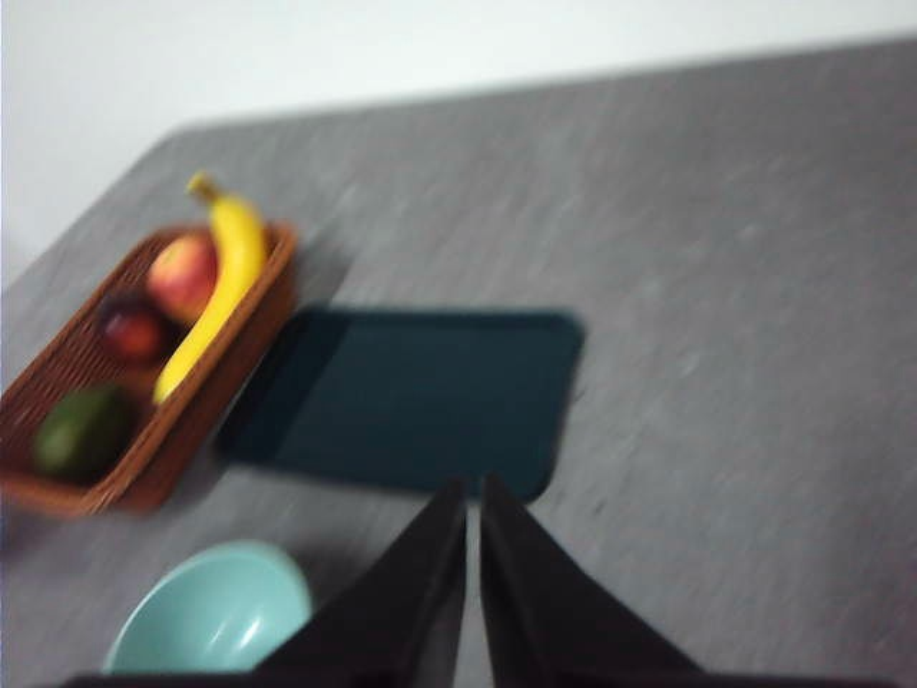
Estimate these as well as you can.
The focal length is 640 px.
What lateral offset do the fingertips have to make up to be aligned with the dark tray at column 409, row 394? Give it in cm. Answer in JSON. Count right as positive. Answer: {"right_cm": -4.5}
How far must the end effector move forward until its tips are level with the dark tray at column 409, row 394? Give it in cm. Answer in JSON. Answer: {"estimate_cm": 32.7}
